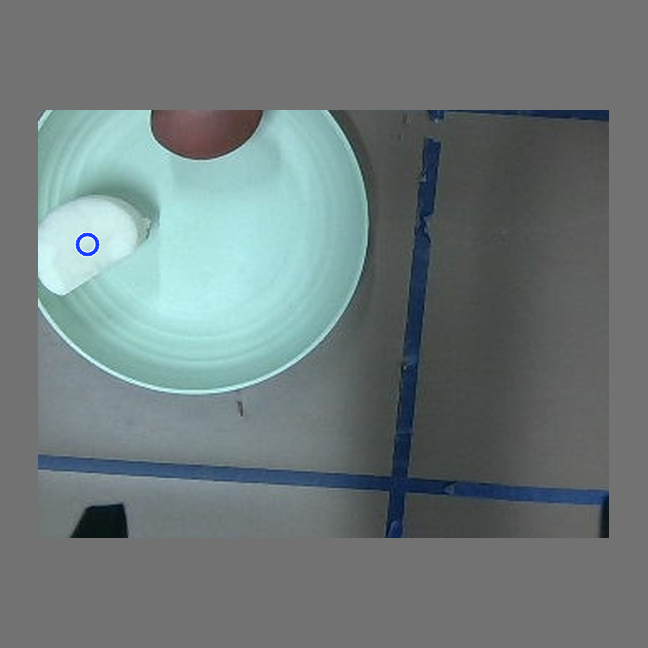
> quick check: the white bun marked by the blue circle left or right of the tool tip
left
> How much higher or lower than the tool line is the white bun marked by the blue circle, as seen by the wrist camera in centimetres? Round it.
3 up
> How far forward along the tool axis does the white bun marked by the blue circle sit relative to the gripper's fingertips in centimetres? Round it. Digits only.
26
